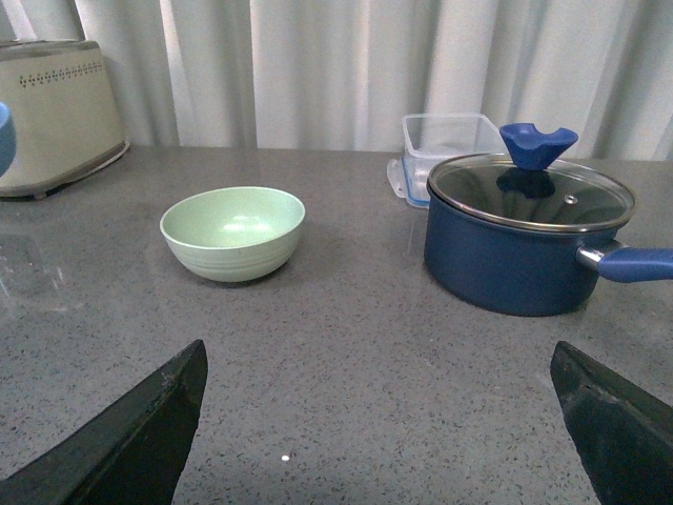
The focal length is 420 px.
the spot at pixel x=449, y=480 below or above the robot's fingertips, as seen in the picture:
below
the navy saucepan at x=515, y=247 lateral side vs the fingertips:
right
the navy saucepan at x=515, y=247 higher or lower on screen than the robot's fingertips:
higher
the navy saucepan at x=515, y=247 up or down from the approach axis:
down
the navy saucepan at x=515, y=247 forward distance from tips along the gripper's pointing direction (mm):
203
